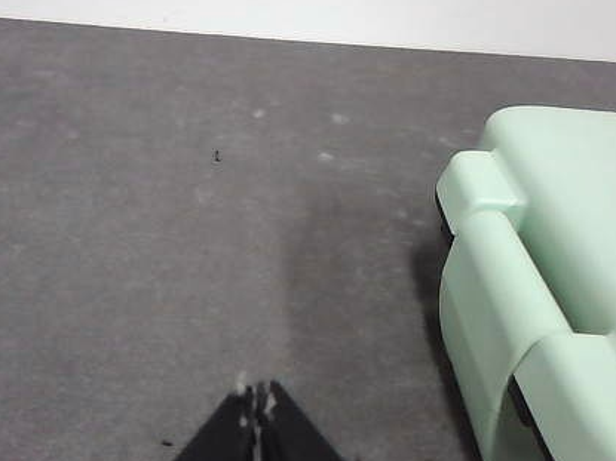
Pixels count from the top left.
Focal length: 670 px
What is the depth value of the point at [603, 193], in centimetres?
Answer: roughly 26.9 centimetres
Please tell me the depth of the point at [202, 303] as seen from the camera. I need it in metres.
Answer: roughly 0.321 metres
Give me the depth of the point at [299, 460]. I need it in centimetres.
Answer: roughly 9.0 centimetres
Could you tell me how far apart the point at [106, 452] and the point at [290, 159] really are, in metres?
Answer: roughly 0.263 metres
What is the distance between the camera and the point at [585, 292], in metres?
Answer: roughly 0.227 metres
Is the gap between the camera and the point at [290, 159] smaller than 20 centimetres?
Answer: no
